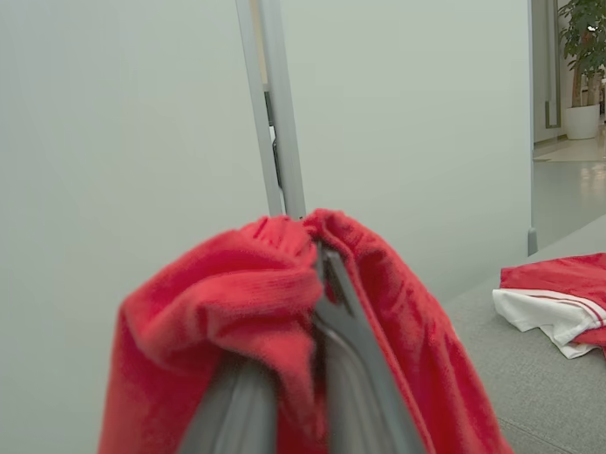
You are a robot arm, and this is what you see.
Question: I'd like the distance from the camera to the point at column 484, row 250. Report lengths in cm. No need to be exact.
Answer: about 123 centimeters

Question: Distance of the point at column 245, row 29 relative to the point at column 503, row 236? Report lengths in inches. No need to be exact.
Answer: about 38 inches

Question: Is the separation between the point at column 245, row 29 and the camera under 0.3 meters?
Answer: no

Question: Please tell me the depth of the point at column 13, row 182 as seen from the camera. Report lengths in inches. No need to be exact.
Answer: about 21 inches

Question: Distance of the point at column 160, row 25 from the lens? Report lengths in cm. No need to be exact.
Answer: about 62 centimeters

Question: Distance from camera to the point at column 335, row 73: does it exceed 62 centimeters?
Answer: yes

